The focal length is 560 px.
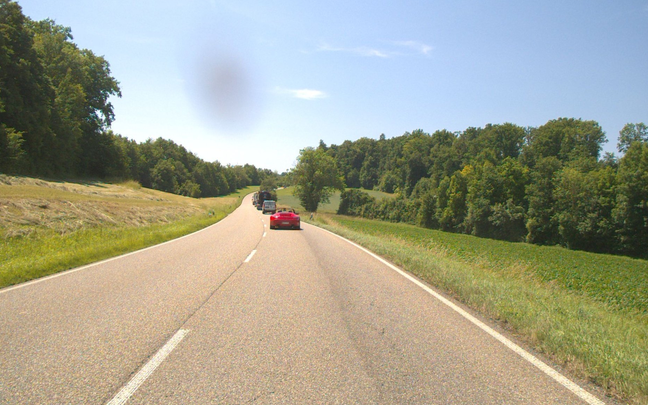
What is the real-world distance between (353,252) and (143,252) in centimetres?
675

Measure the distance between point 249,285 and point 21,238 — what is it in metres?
10.0

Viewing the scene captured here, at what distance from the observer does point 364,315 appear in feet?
26.0

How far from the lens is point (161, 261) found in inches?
592

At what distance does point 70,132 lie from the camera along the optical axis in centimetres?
7161

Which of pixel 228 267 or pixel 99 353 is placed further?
pixel 228 267

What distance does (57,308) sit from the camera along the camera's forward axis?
8232 millimetres

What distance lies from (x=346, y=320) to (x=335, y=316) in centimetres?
26

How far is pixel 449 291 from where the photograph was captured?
1040 cm

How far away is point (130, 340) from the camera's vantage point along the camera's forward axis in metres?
6.32

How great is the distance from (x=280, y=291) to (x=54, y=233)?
12.8 meters

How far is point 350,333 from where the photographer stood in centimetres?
676

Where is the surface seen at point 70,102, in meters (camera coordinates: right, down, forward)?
(-31.36, -11.78, 70.08)

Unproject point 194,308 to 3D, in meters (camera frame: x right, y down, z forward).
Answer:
(-1.88, 1.47, 8.23)

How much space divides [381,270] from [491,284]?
11.7 feet

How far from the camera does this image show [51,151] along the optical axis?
219ft

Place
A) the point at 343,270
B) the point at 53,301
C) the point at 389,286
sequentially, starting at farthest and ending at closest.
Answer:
1. the point at 343,270
2. the point at 389,286
3. the point at 53,301

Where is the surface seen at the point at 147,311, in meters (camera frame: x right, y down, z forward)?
(-2.50, 1.47, 8.03)

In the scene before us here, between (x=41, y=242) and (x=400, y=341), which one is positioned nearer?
(x=400, y=341)

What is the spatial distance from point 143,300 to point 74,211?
17243 mm

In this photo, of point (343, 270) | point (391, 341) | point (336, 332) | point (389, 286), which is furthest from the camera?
point (343, 270)

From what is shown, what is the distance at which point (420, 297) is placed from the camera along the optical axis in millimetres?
9500

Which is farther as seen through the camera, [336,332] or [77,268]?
[77,268]
